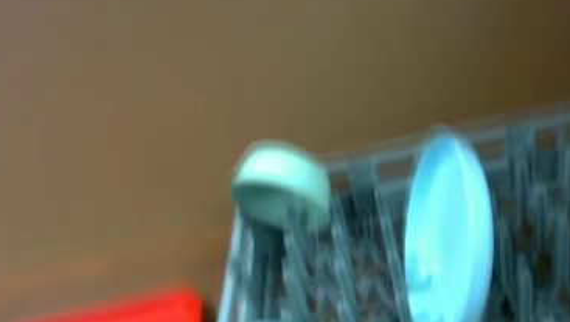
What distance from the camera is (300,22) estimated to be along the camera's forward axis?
1.961 ft

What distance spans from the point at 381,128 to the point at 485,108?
13.9cm

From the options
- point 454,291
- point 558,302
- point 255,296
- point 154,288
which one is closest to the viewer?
point 454,291

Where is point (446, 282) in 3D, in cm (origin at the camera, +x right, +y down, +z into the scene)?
(14.7, 11.0, 44.8)

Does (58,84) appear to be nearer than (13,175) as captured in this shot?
Yes

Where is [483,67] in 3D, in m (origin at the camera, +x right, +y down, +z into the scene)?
(0.252, -0.118, 0.633)

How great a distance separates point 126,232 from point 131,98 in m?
0.219

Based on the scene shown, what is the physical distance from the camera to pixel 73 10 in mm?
583

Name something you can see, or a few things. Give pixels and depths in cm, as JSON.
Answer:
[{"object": "plate", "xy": [449, 260], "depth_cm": 45.1}]

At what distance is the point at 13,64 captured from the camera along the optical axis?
0.617 meters

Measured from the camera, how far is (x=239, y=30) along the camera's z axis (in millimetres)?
600

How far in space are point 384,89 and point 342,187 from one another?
0.137m

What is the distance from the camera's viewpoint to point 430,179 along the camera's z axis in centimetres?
48.9

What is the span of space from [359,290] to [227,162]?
0.258 m

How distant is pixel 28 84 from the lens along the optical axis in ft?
2.067

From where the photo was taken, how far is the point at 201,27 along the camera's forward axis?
597 mm

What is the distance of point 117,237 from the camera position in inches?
29.83

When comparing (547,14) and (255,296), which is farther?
(547,14)
